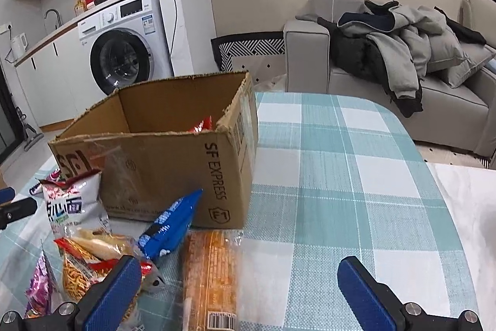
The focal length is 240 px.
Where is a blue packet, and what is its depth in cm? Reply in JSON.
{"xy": [162, 238], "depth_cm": 15.9}
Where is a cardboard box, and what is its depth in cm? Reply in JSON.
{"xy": [134, 135], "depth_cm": 16.1}
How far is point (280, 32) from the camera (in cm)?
138.3
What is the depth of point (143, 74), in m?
1.17
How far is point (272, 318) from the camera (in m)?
0.16
